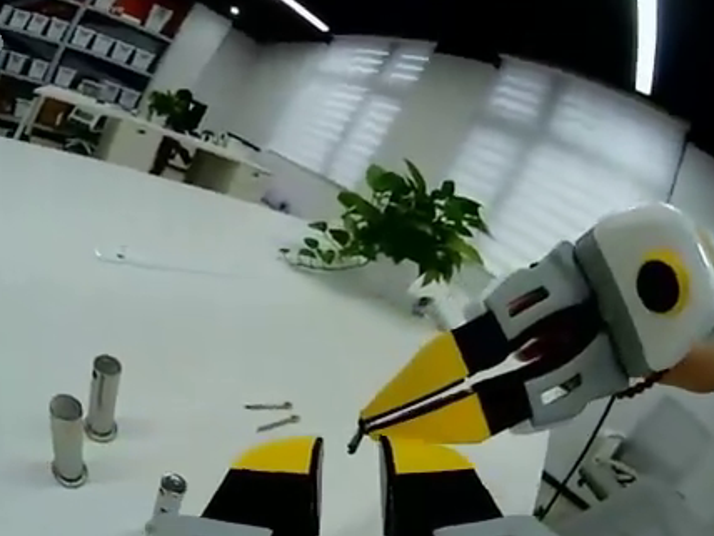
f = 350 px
The distance from the camera to the spot at pixel (242, 27) is 4.45 m.
In camera coordinates, the spot at pixel (449, 177) has a depth of 2.75 m.
In camera coordinates, the spot at pixel (397, 70) has a depth of 3.26 m.
Measured from the camera, the spot at pixel (286, 254) is 0.85 m away.
The nearer to the camera, of the spot at pixel (301, 336) and the spot at pixel (396, 211), is the spot at pixel (301, 336).
